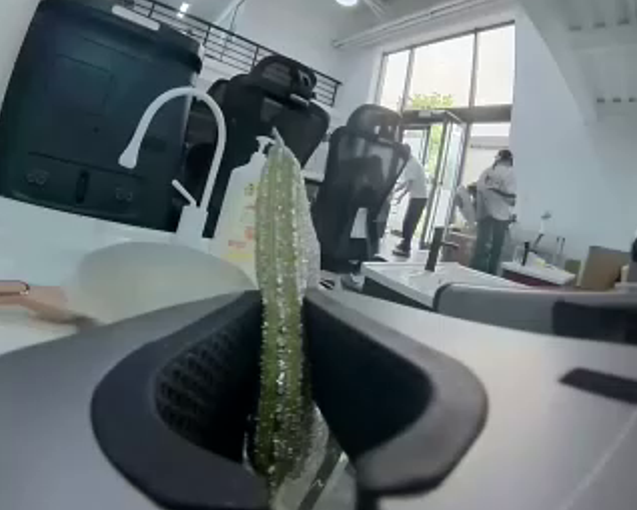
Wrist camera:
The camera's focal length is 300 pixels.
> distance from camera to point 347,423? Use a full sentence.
The camera sees point 347,423 at a depth of 9.9 cm.
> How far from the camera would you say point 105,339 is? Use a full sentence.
From the viewpoint of this photo, point 105,339 is 7.3 cm away.
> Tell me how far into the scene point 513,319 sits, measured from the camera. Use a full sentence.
The camera sees point 513,319 at a depth of 12.9 cm.
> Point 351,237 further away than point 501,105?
Nope
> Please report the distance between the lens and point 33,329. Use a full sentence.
Point 33,329 appears at a camera distance of 26.7 cm.
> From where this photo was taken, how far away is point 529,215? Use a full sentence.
The camera depth at point 529,215 is 396.6 cm.
